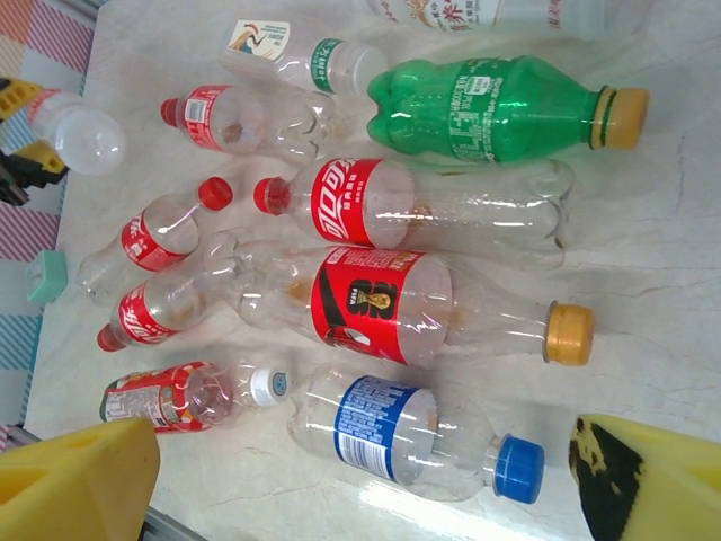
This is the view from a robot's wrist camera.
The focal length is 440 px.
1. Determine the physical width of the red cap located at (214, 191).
3.1 cm
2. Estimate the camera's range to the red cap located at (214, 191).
41.5 cm
